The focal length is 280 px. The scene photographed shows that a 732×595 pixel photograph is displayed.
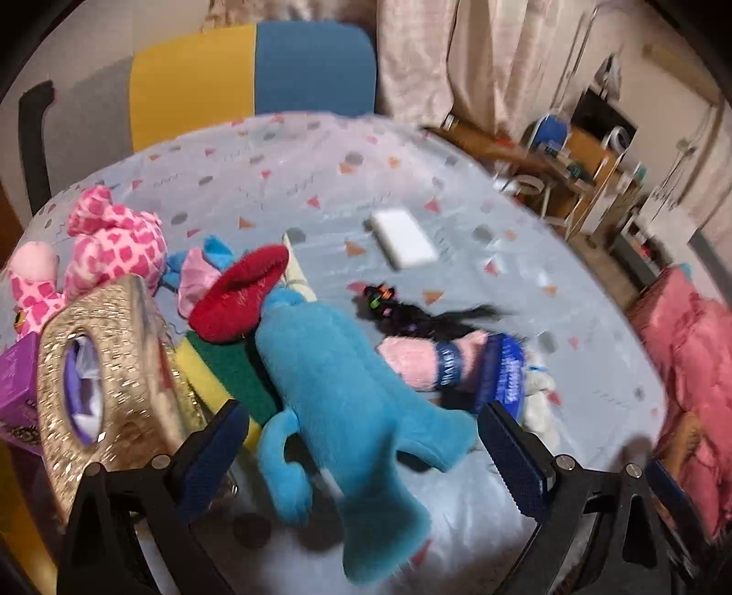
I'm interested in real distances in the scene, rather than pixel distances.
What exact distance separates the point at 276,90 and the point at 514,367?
85.8 centimetres

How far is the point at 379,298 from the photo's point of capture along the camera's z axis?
0.904ft

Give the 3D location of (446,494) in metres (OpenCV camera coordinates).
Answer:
(0.071, 0.149, 0.201)

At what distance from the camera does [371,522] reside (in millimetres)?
123

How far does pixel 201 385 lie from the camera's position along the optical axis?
17.2 cm

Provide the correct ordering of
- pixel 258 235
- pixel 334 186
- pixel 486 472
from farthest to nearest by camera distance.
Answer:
pixel 334 186, pixel 258 235, pixel 486 472

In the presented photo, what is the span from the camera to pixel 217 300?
0.592 feet

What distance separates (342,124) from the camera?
511 millimetres

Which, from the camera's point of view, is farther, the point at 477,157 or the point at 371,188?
the point at 477,157

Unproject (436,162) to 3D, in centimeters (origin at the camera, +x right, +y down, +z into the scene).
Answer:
(17.5, -37.6, 57.8)

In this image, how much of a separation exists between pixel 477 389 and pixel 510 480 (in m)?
0.15

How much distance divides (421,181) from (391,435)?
16.14 inches

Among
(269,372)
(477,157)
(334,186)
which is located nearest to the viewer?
(269,372)

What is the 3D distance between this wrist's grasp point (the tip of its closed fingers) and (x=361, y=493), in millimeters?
60

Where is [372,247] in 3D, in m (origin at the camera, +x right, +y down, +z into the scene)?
(0.012, -0.094, 0.358)

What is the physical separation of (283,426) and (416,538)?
10.2 cm

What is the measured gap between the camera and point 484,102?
0.75m

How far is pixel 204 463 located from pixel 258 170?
490mm

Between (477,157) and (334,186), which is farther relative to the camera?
(477,157)

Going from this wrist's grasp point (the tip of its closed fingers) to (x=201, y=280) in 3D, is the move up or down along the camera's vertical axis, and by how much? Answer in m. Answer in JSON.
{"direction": "up", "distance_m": 0.073}

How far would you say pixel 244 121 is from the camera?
53.4 cm

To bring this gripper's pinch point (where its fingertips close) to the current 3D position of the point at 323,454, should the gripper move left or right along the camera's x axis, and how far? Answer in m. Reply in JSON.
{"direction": "left", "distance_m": 0.022}

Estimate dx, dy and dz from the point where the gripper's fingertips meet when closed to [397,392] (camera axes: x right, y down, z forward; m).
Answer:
(0.023, 0.013, 0.050)

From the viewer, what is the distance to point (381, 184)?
0.42m

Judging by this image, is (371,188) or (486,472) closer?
(486,472)

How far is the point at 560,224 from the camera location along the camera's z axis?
1479 mm

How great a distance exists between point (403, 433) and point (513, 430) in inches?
3.91
